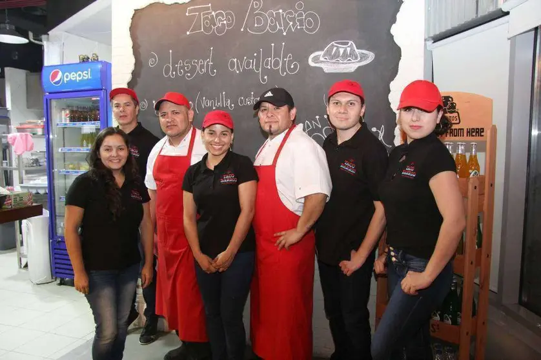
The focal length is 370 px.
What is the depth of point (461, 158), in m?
2.303
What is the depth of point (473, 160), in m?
2.295
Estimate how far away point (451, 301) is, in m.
2.363
